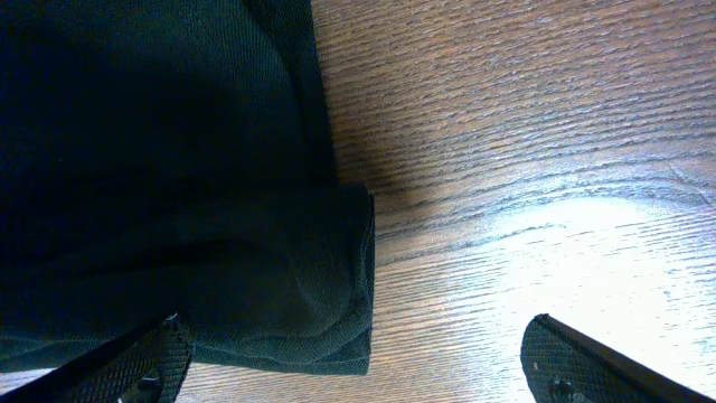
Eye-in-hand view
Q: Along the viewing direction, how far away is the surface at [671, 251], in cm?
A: 12.8
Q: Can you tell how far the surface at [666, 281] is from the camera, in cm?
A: 13.1
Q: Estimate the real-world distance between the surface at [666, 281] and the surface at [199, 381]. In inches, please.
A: 7.5
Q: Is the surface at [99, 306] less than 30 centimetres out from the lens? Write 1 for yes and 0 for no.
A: 1
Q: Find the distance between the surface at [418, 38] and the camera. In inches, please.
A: 4.6
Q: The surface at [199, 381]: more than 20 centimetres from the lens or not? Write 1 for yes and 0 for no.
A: 0
